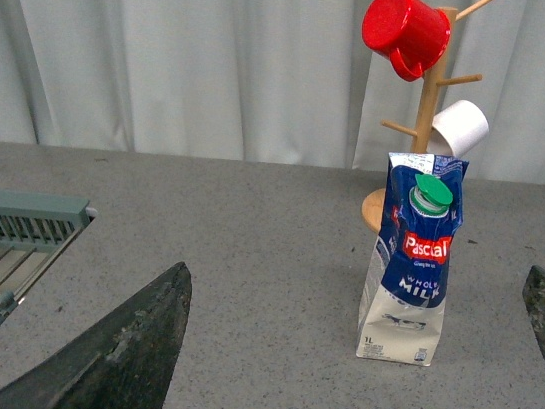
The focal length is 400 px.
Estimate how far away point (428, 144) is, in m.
0.553
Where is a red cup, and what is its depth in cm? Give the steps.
Pixel: (410, 33)
Edges: (375, 0), (437, 59)
Span in the image = √((437 - 375)² + (59 - 0)²) = 86 px
True span ≈ 9.1 cm
Depth = focal length · true span / span in the image = 400 · 9.1 / 86 = 42.3 cm
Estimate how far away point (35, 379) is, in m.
0.062
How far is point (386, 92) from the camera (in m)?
0.626
